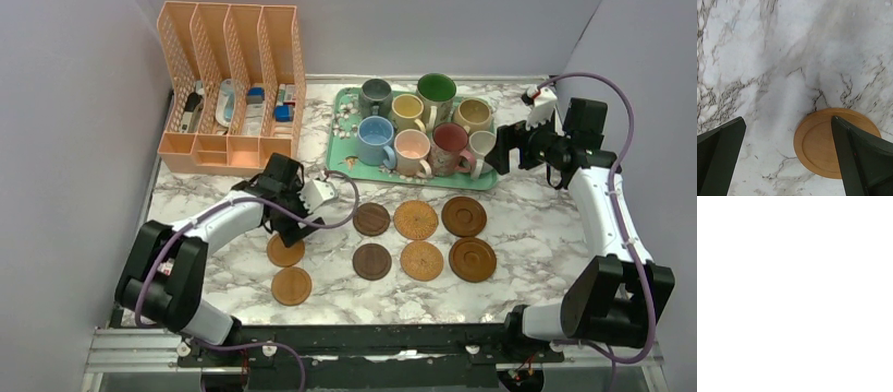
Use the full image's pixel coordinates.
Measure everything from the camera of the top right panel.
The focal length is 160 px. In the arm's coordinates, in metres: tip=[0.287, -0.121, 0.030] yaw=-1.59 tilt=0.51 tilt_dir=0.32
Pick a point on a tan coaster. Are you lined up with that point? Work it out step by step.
Tan coaster: pixel (820, 143)
Going straight down, the gripper lands at: (791, 111)
Error right in the picture ≈ 0.032 m
Error up in the picture ≈ -0.030 m
Picture right, in the arm's axes = (cos(yaw), sin(yaw)) = (cos(-1.59), sin(-1.59)) = (-0.019, -1.000)
Picture up, in the arm's axes = (-sin(yaw), cos(yaw)) = (1.000, -0.019)
Move = error right × picture right + error up × picture up = 0.032 × (-0.019, -1.000) + (-0.030) × (1.000, -0.019) = (-0.031, -0.031) m
Target = tip + move = (0.287, -0.121) + (-0.031, -0.031) = (0.256, -0.152) m
Distance to move = √((-0.031)² + (-0.031)²) = 0.044 m
Lined up (within 0.02 m)? 0.044 ≥ 0.02, so no
